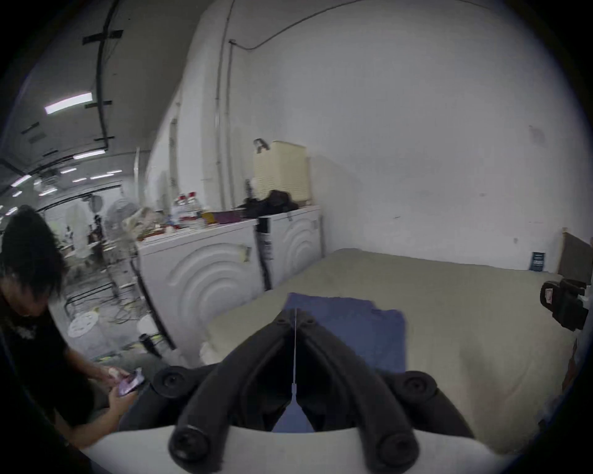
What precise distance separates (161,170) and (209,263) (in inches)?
104.67

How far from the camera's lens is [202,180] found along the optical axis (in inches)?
56.64

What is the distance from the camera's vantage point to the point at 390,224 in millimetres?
1168

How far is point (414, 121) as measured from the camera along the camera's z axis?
0.859m

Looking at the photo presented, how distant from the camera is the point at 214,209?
1.561m

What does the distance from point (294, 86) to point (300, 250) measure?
1579mm

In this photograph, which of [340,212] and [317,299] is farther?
[340,212]

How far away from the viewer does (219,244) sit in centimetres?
70.5

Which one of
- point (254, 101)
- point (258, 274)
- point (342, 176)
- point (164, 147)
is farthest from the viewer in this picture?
point (164, 147)

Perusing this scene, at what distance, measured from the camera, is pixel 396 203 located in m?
1.112

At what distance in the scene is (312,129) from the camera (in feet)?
4.426

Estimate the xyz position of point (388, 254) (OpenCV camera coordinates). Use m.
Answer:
(0.672, 0.121, 1.180)

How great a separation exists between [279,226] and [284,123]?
1.179 m

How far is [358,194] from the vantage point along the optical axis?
4.185 ft

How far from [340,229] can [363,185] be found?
1.343ft

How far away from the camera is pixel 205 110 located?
131.8 cm

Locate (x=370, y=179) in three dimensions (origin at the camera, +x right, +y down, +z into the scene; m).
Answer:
(0.546, -0.434, 1.186)

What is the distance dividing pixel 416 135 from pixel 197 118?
196.8cm

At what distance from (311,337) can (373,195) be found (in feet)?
4.295

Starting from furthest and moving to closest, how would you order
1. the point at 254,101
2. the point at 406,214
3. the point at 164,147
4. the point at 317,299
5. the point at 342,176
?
the point at 164,147
the point at 254,101
the point at 342,176
the point at 406,214
the point at 317,299

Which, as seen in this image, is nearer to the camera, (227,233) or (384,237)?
(227,233)

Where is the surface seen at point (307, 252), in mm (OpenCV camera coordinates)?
(73, 104, 1253)

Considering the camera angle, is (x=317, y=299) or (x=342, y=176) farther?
(x=342, y=176)
